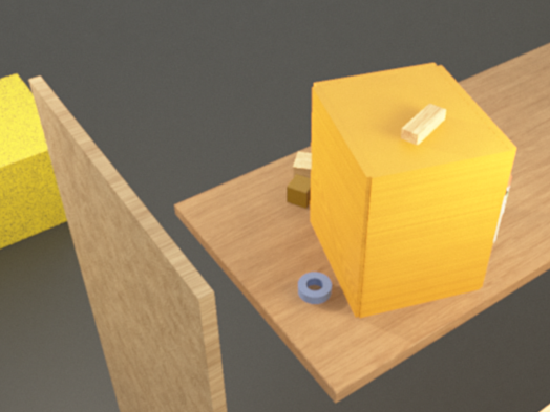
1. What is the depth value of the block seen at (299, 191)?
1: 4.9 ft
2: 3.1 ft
1
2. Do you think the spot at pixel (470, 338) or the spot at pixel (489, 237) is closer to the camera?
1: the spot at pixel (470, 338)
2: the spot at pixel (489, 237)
2
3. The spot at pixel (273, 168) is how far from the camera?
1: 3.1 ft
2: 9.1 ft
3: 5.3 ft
3
